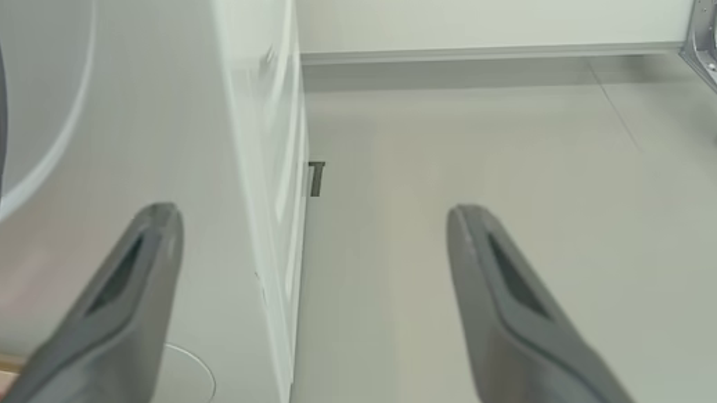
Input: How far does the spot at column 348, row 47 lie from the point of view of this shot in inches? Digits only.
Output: 40.4
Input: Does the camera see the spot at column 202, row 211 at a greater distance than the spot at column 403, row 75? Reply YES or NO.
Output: NO
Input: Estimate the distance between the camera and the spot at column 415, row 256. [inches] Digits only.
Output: 30.7
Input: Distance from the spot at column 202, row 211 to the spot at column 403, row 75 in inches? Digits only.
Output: 31.0
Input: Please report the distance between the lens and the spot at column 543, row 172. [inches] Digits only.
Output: 35.7
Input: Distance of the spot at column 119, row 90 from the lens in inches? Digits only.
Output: 14.7
